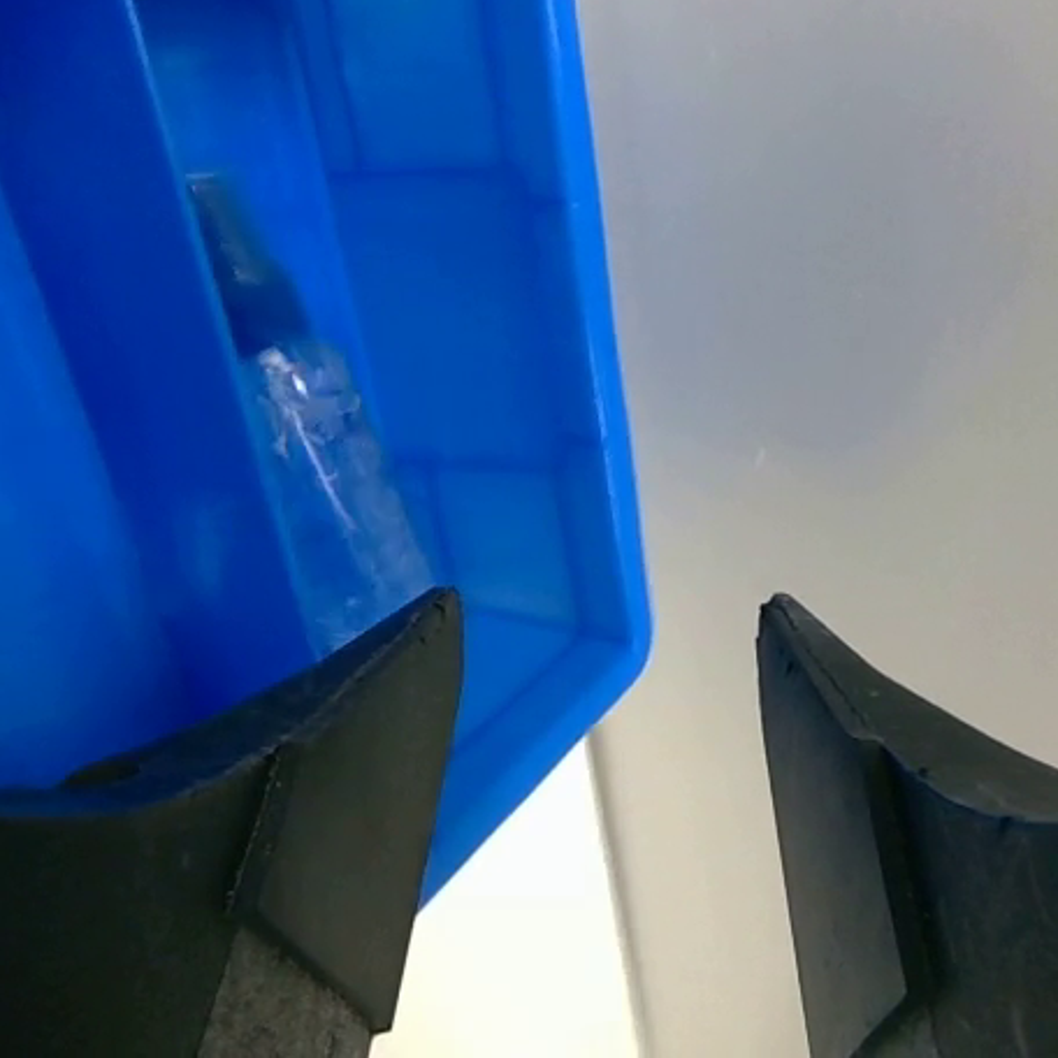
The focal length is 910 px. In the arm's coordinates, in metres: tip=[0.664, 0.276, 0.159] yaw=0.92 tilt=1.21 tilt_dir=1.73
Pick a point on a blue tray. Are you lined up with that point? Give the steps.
Blue tray: pixel (89, 592)
Where the gripper would land, going straight down: (275, 562)
Gap right in the picture ≈ -0.015 m
Gap up in the picture ≈ -0.009 m
Picture right, in the arm's axes = (cos(yaw), sin(yaw)) = (cos(0.92), sin(0.92)) = (0.606, 0.796)
Picture up, in the arm's axes = (-sin(yaw), cos(yaw)) = (-0.796, 0.606)
Move = gap right × picture right + gap up × picture up = -0.015 × (0.606, 0.796) + (-0.009) × (-0.796, 0.606) = (-0.002, -0.017) m
New position = tip + move = (0.664, 0.276) + (-0.002, -0.017) = (0.662, 0.259) m
Length of the move = √((-0.002)² + (-0.017)²) = 0.017 m
Lined up (within 0.02 m)? 0.017 < 0.02, so yes
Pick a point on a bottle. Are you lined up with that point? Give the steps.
Bottle: pixel (356, 553)
Where the gripper would land, going straight down: (275, 562)
Gap right in the picture ≈ 0.045 m
Gap up in the picture ≈ -0.008 m
Picture right, in the arm's axes = (cos(yaw), sin(yaw)) = (cos(0.92), sin(0.92)) = (0.606, 0.796)
Picture up, in the arm's axes = (-sin(yaw), cos(yaw)) = (-0.796, 0.606)
Move = gap right × picture right + gap up × picture up = 0.045 × (0.606, 0.796) + (-0.008) × (-0.796, 0.606) = (0.034, 0.031) m
New position = tip + move = (0.664, 0.276) + (0.034, 0.031) = (0.698, 0.307) m
Length of the move = √(0.034² + 0.031²) = 0.046 m
Lined up (within 0.02 m)? 0.046 ≥ 0.02, so no
